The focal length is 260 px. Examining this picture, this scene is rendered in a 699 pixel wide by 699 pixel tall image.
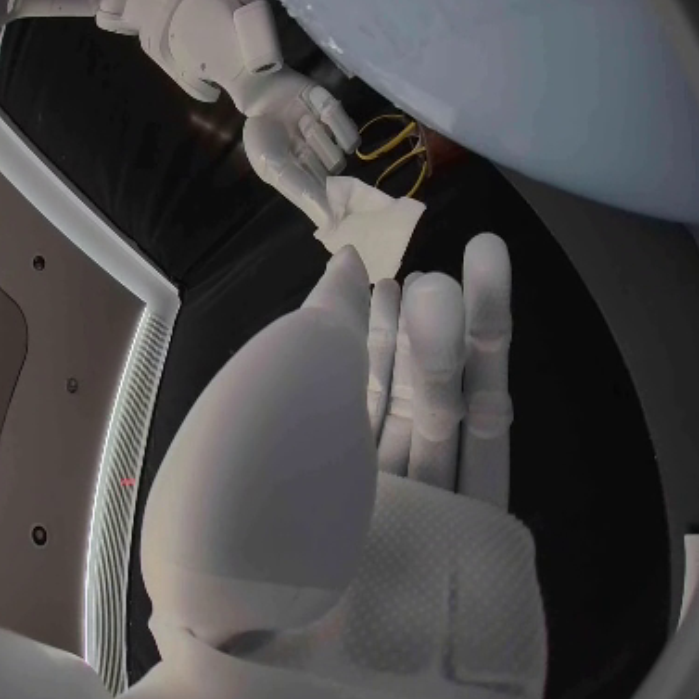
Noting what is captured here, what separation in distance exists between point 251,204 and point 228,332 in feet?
1.928

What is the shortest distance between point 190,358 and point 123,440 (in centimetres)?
55.1

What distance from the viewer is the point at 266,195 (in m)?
1.154

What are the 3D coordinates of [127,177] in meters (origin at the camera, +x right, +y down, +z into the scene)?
(-1.128, -0.732, 0.857)

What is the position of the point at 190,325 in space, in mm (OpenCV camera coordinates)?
(-902, -110, 1247)

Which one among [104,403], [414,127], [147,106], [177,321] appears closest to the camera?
[414,127]

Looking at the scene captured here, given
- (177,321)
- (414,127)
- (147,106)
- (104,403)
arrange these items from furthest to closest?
(177,321) > (104,403) > (147,106) > (414,127)

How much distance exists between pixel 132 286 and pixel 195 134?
32.11 inches

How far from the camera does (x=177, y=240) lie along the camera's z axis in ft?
4.024

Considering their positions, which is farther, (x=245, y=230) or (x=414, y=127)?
(x=245, y=230)

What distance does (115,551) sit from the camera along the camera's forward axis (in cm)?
76.3

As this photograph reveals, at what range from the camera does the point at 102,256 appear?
0.936 meters

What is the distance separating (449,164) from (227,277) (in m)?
1.188

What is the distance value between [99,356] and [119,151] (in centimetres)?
86.4

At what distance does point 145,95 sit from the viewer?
0.615 m

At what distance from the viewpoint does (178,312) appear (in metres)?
1.408

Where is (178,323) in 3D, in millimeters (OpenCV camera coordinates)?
(-1067, -131, 1350)

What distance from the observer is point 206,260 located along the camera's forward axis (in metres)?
1.355

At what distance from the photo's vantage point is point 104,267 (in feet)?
3.113

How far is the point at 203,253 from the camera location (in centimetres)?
131.9

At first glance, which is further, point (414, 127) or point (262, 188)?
point (262, 188)

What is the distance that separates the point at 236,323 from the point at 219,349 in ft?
0.397
